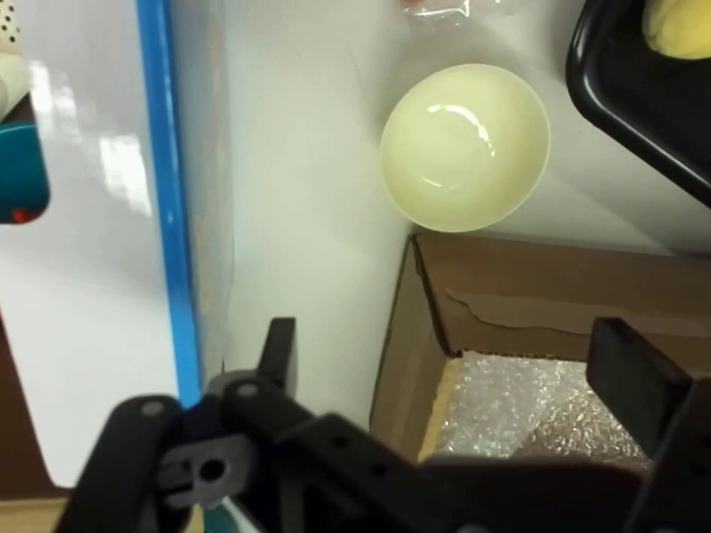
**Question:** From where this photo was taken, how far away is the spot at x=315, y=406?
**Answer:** 38.7 cm.

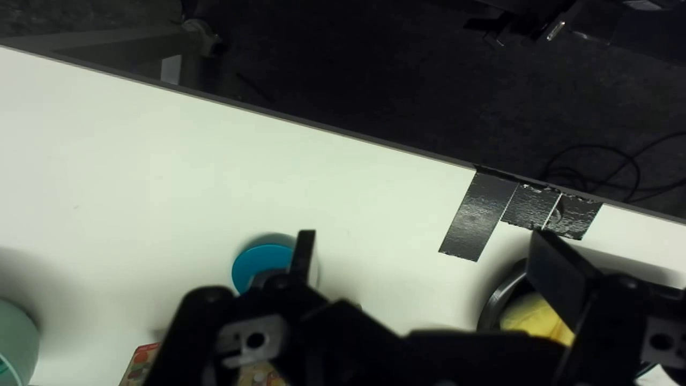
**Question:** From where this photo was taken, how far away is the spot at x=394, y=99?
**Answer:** 119.0 cm.

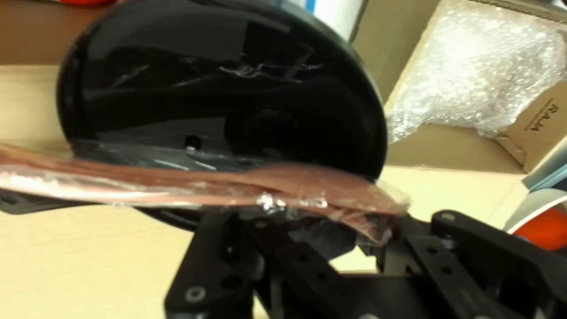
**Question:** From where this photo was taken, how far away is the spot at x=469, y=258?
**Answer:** 11.7 cm.

